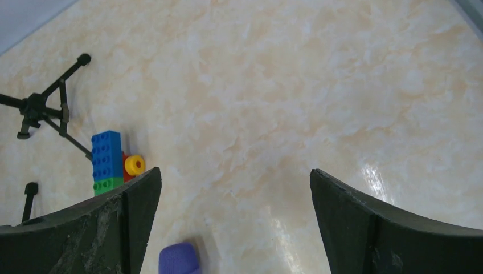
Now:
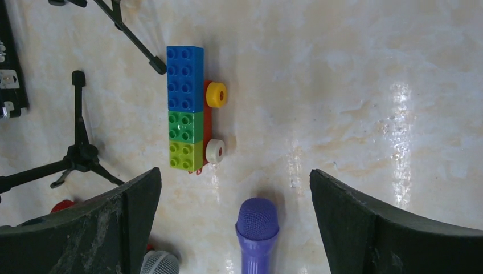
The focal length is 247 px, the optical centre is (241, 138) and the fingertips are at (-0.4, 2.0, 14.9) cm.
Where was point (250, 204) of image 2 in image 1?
[170, 250]
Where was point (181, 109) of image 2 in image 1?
[103, 176]
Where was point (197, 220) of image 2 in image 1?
out of view
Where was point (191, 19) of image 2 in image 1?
[116, 121]
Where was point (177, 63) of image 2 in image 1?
[98, 144]
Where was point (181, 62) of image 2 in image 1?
[100, 142]
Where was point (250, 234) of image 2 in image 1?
out of view
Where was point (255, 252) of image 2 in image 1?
out of view
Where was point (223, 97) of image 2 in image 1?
[141, 166]
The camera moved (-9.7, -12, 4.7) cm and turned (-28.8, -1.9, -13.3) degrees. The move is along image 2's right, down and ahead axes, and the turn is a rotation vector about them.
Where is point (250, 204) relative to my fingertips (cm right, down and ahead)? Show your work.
Same point in image 1: (170, 250)
Lens distortion: small
With the camera's turn undone = (170, 250) rotated by (28.8, 1.9, 13.3) degrees = (176, 103)
Parallax in y = 103 - 204 = -101 px
Pixels from centre = 103 - 138 = -35 px
Depth = (focal length × move down - pixels from centre × move ahead) / parallax = (247 × (-12) - (-35) × 4.7) / (-101) = (-2964 - (-164.5)) / (-101) = -2799.5 / (-101) = 27.7 cm
Right of the camera = (x - centre x) × depth / focal length = (250 - 241) × 27.7 / 247 = 1.0 cm
Down from the camera = (y - centre y) × depth / focal length = (204 - 138) × 27.7 / 247 = 7.4 cm
Offset = (right, down, depth) - fingertips = (1.0, 7.4, 27.7) - (-0.4, 2.0, 14.9) = (1.4, 5.4, 12.8) cm
Between the fingers? no
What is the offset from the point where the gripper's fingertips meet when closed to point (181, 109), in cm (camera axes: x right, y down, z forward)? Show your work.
Same point in image 1: (103, 176)
Lens distortion: small
With the camera's turn undone = (103, 176) rotated by (28.8, 1.9, 13.3) degrees = (112, 14)
Parallax in y = 14 - 109 = -95 px
Pixels from centre = 14 - 138 = -124 px
Depth = (focal length × move down - pixels from centre × move ahead) / parallax = (247 × (-12) - (-124) × 4.7) / (-95) = (-2964 - (-582.8)) / (-95) = -2381.2 / (-95) = 25.1 cm
Right of the camera = (x - centre x) × depth / focal length = (181 - 241) × 25.1 / 247 = -6.1 cm
Down from the camera = (y - centre y) × depth / focal length = (109 - 138) × 25.1 / 247 = -2.9 cm
Offset = (right, down, depth) - fingertips = (-6.1, -2.9, 25.1) - (-0.4, 2.0, 14.9) = (-5.7, -4.9, 10.2) cm
Between the fingers? no
